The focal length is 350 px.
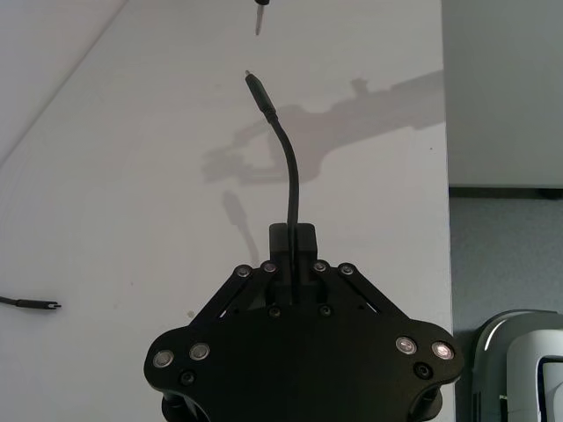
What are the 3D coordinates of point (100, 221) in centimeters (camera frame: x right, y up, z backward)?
(-17.2, -0.9, -32.8)

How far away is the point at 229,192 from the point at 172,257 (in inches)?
2.98

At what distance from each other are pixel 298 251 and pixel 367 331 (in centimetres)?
5.6

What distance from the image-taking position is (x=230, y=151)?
349 millimetres

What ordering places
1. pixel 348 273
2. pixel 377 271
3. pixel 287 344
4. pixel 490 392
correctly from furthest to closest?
pixel 490 392
pixel 377 271
pixel 348 273
pixel 287 344

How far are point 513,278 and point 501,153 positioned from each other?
1.276 ft

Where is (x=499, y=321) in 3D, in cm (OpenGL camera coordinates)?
(61.8, -30.8, -96.8)

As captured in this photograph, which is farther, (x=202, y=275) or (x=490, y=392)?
(x=490, y=392)

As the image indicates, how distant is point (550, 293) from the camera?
1041 millimetres

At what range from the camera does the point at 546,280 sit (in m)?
1.061

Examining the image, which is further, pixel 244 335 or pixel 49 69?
pixel 49 69

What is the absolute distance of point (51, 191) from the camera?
1.199 feet

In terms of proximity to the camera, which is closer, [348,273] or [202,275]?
[348,273]

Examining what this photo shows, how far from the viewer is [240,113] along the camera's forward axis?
1.259ft

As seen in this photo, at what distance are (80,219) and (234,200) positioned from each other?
15.6 centimetres

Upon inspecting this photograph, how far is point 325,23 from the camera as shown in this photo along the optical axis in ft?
1.493

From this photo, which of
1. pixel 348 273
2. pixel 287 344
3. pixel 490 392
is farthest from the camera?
pixel 490 392

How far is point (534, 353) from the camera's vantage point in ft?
2.483

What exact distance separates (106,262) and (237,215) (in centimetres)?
12.4

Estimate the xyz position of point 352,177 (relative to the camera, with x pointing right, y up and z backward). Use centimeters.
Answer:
(6.3, 3.1, -30.3)

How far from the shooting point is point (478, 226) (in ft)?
3.858

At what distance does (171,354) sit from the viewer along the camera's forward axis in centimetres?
10.0

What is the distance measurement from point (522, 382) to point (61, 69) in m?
1.054
